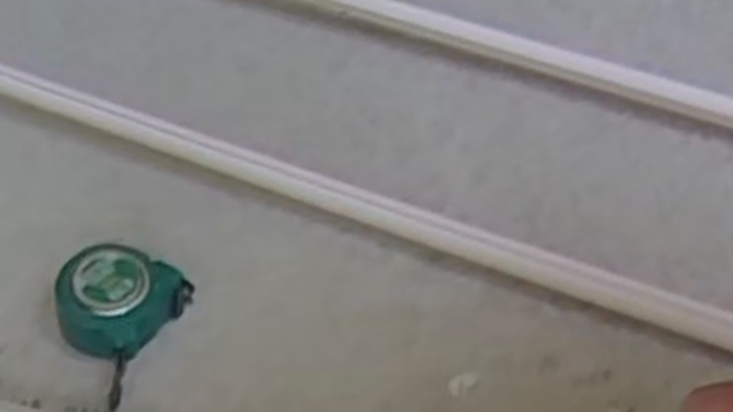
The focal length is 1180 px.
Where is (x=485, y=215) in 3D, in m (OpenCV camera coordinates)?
(0.072, 0.006, 0.740)

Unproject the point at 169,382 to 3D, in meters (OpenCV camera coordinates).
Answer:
(-0.110, 0.099, 0.657)

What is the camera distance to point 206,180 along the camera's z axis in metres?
0.748

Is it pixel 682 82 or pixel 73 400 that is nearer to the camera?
pixel 73 400

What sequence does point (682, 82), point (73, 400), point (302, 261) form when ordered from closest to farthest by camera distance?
1. point (73, 400)
2. point (302, 261)
3. point (682, 82)

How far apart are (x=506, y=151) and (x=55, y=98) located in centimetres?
30.0

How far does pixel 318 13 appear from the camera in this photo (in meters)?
0.854

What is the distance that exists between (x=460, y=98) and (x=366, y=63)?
0.073 m

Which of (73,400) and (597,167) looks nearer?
(73,400)

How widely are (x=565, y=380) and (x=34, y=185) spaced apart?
0.361 m

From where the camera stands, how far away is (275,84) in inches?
32.62

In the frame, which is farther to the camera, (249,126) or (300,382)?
(249,126)

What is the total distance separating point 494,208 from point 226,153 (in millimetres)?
170

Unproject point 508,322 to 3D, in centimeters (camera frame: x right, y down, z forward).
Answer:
(8.1, 6.7, 69.7)

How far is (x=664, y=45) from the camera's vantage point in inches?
33.63

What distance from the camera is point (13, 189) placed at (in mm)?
769

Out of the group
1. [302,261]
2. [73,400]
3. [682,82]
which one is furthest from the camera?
[682,82]

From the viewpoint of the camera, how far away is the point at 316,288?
0.719 m

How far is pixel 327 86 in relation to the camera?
832mm

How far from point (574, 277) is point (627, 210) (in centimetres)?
8.7

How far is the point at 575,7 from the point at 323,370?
1.175 ft

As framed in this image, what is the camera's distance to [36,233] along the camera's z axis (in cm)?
74.0

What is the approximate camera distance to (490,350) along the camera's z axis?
2.242ft
